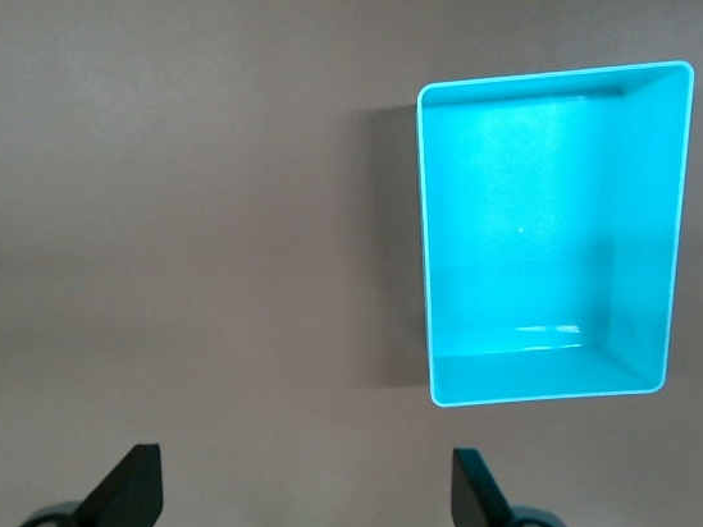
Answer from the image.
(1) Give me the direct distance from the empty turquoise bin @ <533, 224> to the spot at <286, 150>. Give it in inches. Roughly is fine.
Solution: 12 in
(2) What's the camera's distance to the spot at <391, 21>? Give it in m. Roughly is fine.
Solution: 0.52 m
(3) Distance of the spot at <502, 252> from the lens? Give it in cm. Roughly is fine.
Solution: 58 cm
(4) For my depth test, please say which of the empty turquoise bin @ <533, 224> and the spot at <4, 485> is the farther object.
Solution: the spot at <4, 485>
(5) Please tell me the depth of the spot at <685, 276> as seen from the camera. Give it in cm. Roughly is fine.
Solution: 58 cm
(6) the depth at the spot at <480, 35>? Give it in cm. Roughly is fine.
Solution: 52 cm
